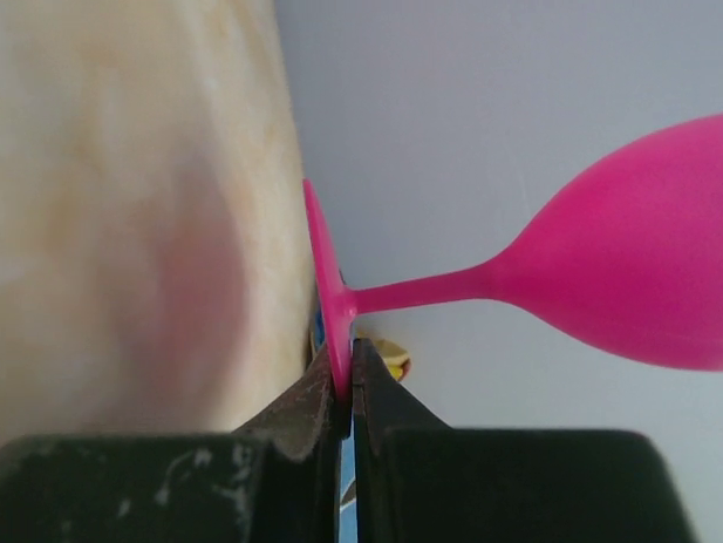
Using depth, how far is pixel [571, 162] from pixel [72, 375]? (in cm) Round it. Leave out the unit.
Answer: 34
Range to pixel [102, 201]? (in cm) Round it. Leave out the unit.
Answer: 8
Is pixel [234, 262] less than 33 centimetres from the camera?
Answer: yes
